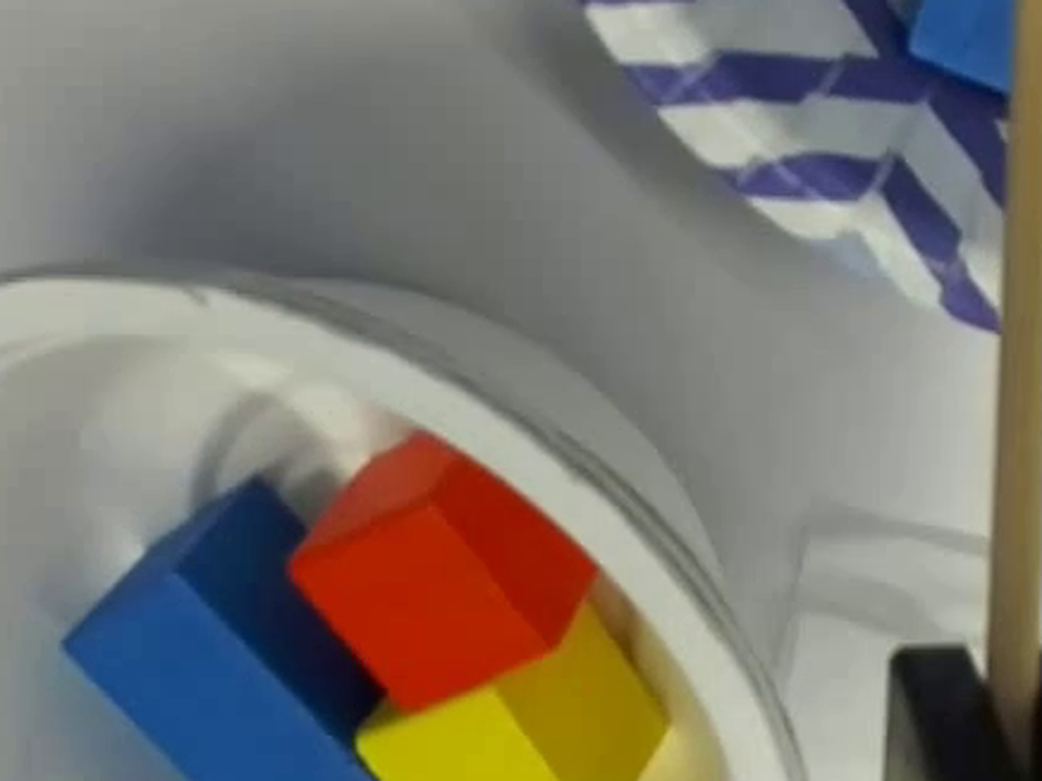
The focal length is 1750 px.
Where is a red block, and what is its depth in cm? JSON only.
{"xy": [438, 572], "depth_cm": 24.3}
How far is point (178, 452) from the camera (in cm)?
27.8
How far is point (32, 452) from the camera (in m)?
0.260
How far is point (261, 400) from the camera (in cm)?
27.1
